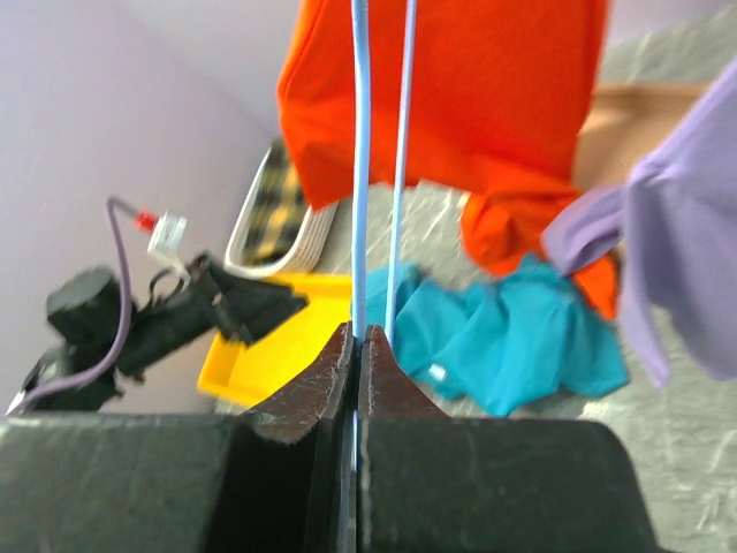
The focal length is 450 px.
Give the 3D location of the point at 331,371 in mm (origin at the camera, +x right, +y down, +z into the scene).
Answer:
(-10, 21, 98)

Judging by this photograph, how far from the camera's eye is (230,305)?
46.9cm

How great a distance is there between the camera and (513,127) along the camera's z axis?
0.531 m

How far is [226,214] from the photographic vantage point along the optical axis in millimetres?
1048

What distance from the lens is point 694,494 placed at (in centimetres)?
43.8

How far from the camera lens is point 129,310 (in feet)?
1.430

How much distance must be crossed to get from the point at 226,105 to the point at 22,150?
1.431 feet

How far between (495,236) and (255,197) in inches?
23.86

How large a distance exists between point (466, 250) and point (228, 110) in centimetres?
71.1

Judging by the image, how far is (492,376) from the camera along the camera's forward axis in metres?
0.532

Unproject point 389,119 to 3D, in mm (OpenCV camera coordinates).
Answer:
(13, -172, 502)

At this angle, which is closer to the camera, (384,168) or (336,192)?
(384,168)

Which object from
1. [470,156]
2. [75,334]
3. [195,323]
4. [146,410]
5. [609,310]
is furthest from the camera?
[146,410]

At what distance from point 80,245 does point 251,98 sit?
0.502m

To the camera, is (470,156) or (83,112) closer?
(470,156)

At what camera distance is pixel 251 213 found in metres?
1.022

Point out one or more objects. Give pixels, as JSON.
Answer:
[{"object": "hanger", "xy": [359, 173]}]

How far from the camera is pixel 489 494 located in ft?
0.099
